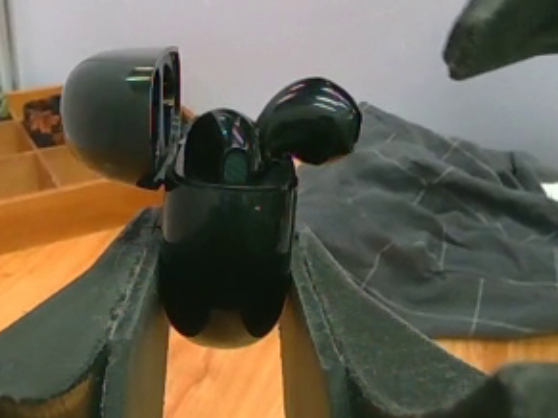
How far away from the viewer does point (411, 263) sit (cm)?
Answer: Close to 57.8 centimeters.
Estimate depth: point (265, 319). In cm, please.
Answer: About 11.3 centimeters from the camera.
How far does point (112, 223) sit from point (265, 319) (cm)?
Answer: The distance is about 57.9 centimeters.
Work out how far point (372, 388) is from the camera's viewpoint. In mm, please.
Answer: Roughly 69 millimeters from the viewpoint.
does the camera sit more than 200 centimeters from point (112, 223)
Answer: no
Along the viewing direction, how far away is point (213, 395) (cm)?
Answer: It's roughly 49.8 centimeters from the lens.
